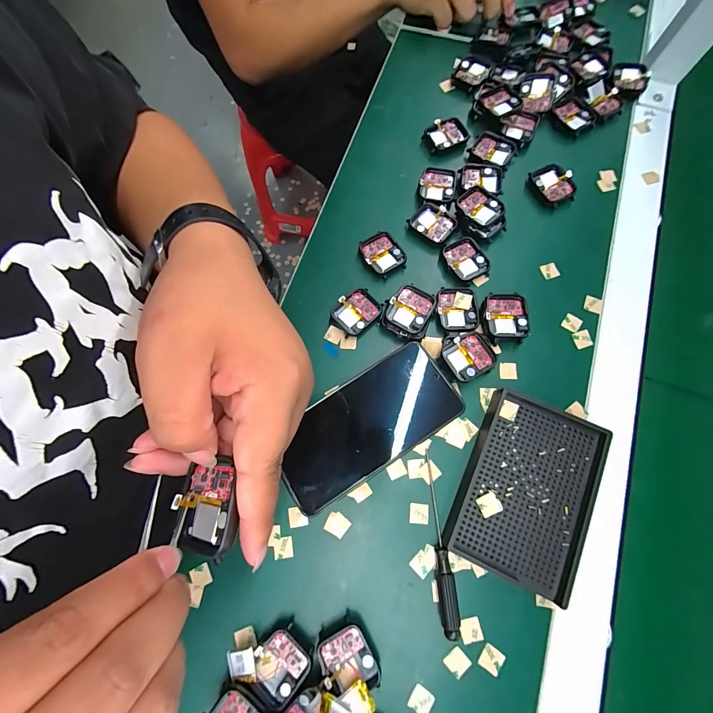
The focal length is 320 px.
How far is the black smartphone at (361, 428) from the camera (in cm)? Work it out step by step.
Edge pixels: (284, 481), (443, 374)
Physical size across the view ~ 16.9 cm
Apparent size = sqrt((443 - 284)**2 + (481 - 374)**2) = 192 px
Depth = focal length * physical size / apparent size = 320 * 16.9 / 192 = 28.2 cm
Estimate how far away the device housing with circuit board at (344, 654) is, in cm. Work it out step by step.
Edge pixels: (341, 628), (372, 690)
Physical size across the view ~ 5.1 cm
Apparent size = sqrt((372 - 341)**2 + (690 - 628)**2) = 69 px
Depth = focal length * physical size / apparent size = 320 * 5.1 / 69 = 23.7 cm
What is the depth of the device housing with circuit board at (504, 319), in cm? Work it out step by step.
Edge pixels: (494, 294), (494, 344)
Physical size across the view ~ 4.7 cm
Apparent size = 344 - 294 = 50 px
Depth = focal length * physical size / apparent size = 320 * 4.7 / 50 = 30.1 cm
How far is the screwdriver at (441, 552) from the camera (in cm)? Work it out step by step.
Edge pixels: (427, 448), (451, 641)
Physical size across the view ~ 15.4 cm
Apparent size = sqrt((451 - 427)**2 + (641 - 448)**2) = 194 px
Depth = focal length * physical size / apparent size = 320 * 15.4 / 194 = 25.4 cm
